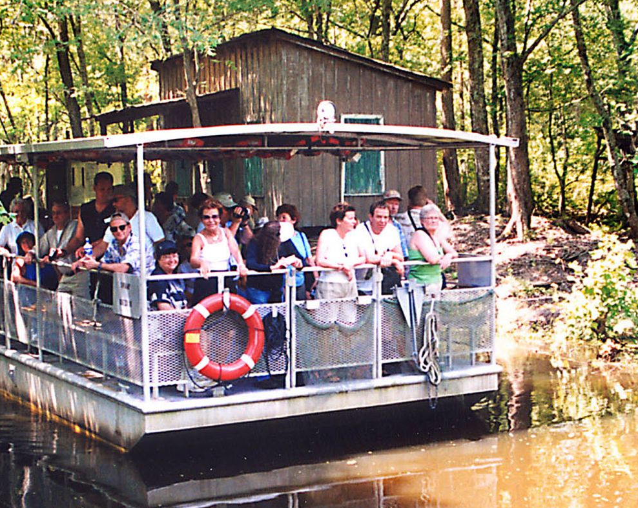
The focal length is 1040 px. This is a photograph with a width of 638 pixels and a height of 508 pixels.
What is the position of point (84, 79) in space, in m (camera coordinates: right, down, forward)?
(-5.67, -4.21, 25.46)

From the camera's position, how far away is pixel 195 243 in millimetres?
9391

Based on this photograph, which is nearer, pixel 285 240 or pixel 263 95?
pixel 285 240

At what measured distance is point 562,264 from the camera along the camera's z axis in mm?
18347

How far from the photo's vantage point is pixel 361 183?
19.5 meters

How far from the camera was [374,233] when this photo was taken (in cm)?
1019

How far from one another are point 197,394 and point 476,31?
1613 cm

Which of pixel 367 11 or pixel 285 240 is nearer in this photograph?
pixel 285 240

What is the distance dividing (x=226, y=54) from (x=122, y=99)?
1057 cm

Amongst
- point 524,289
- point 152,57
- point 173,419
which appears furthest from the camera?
point 152,57

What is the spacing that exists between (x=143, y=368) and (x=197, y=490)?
3.66ft

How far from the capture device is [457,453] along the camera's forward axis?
9.55 metres

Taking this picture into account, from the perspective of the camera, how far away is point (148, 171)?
30.6 meters

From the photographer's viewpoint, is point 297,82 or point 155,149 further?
point 297,82

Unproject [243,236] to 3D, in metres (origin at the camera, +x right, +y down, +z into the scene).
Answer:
(-0.82, -0.19, 11.24)

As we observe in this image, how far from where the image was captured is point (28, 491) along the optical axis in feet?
28.6

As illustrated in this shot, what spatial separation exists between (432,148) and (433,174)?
28.0ft

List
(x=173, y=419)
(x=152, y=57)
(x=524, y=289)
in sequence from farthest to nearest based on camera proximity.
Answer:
(x=152, y=57) → (x=524, y=289) → (x=173, y=419)

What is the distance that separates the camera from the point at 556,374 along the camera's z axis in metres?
13.0

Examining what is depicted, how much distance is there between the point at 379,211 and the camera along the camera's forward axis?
10.1 m

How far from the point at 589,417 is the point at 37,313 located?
5.93m

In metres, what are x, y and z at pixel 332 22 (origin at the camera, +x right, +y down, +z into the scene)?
(0.36, -6.33, 28.82)

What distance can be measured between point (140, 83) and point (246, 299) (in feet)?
84.2
